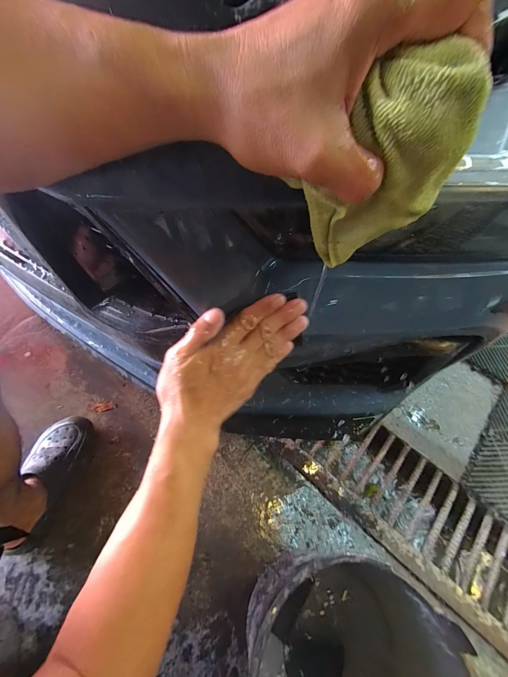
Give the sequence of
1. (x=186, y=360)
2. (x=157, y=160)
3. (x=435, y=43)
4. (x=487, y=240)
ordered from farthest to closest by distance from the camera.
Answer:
(x=487, y=240) > (x=186, y=360) > (x=157, y=160) > (x=435, y=43)

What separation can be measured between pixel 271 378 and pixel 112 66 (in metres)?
0.496

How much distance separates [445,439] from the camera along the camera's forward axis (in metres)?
0.805

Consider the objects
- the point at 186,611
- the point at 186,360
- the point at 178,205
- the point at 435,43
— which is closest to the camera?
the point at 435,43

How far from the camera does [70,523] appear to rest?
62.8 centimetres

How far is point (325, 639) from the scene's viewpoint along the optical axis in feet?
1.654

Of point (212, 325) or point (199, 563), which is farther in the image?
point (199, 563)

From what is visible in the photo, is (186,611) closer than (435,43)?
No

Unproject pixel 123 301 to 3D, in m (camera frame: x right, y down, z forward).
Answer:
(-0.177, -0.050, 0.379)

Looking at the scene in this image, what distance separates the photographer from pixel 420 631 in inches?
20.44

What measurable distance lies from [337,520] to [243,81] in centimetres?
84.1

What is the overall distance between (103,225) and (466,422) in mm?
1042

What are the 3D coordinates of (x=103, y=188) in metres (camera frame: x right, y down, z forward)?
(-0.105, -0.105, 0.195)

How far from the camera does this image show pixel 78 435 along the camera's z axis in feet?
2.246

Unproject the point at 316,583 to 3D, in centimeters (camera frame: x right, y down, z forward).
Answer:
(12.0, 47.2, 53.7)

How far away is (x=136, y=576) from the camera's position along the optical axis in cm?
23.0

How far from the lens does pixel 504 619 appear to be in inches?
24.87

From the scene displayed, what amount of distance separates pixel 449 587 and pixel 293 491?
1.304 ft

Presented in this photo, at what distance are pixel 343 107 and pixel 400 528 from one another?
0.873 m

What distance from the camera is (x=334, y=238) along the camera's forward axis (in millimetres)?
224

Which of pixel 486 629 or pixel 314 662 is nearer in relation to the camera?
pixel 314 662

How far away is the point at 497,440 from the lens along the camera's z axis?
814 mm

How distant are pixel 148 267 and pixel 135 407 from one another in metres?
0.645
